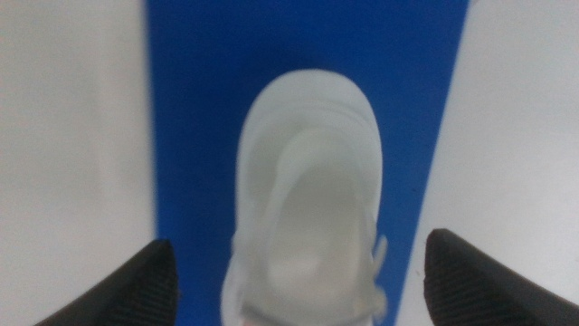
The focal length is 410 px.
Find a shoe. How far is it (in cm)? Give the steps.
Location: (308, 208)
Edge pixels: (236, 197), (379, 197)
Size in pixels = 379 - 236 = 143 px
Actual size ~ 5.1 cm
Depth = focal length * actual size / size in pixels = 410 * 5.1 / 143 = 14.6 cm
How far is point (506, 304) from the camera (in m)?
0.080
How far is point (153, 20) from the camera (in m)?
0.131
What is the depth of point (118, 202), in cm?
14.8
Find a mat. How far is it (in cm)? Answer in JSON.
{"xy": [200, 108], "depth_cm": 13.8}
